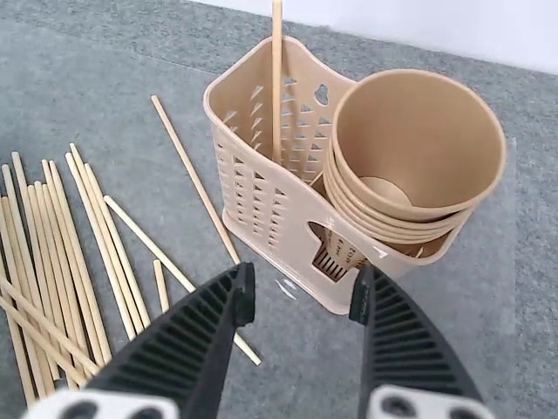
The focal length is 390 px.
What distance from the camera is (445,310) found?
0.339m

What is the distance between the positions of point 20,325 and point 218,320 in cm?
27.6

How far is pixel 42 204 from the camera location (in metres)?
0.343

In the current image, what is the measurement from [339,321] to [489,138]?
20.2cm

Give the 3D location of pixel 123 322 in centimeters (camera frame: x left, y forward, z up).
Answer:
(12.9, 31.0, -8.8)

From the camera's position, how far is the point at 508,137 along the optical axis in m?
0.425

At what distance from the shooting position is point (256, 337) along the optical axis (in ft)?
1.040

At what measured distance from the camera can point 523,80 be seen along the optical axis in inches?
18.19

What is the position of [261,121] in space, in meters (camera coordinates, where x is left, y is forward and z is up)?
(0.019, 0.281, 0.063)

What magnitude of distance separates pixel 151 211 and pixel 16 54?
0.239 meters

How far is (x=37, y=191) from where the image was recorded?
0.348 meters

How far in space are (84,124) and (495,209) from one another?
409 millimetres

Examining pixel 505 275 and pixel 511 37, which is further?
pixel 511 37

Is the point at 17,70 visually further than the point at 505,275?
Yes

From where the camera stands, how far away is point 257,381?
304 mm

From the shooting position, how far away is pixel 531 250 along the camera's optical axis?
0.371 meters

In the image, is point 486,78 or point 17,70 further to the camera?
point 486,78

